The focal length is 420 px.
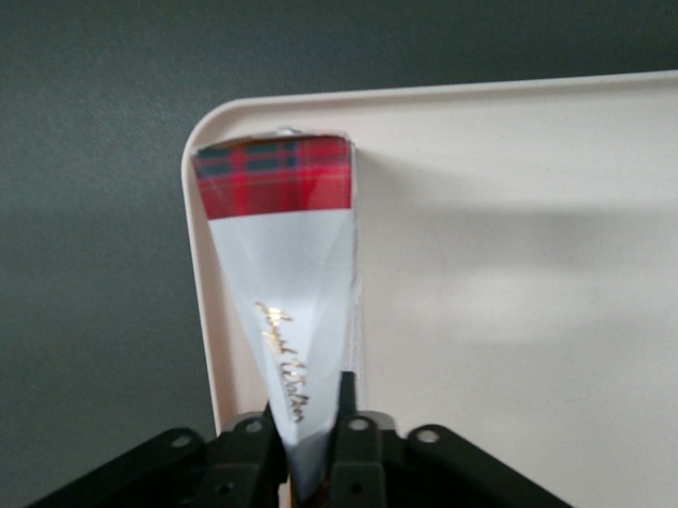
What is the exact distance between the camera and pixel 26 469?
0.802ft

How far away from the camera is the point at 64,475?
0.802 feet

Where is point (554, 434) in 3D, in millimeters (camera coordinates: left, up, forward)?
(-118, -99, 223)

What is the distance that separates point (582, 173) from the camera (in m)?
0.197

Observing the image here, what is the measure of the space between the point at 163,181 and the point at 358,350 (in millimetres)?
131

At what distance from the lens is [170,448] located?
105 mm

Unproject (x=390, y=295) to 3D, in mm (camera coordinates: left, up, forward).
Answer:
(-26, -21, 213)

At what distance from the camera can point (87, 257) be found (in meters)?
0.218

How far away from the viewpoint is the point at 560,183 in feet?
0.652

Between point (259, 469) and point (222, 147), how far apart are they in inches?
2.97

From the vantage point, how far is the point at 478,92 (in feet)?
0.625

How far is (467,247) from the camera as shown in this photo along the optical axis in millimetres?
206

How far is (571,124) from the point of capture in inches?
7.61

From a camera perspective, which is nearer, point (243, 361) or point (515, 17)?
point (515, 17)

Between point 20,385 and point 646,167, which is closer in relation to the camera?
point 646,167

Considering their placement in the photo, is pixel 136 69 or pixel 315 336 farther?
pixel 136 69

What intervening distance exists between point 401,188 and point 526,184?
60 millimetres

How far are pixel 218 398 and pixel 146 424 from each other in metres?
0.051

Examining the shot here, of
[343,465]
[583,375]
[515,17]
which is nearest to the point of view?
[343,465]

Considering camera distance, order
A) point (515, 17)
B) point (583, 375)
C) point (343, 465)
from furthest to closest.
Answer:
1. point (583, 375)
2. point (515, 17)
3. point (343, 465)

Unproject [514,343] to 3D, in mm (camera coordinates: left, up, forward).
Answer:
(-92, -47, 215)

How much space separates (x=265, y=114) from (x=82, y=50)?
0.092m

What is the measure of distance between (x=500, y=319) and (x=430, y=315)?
36 mm
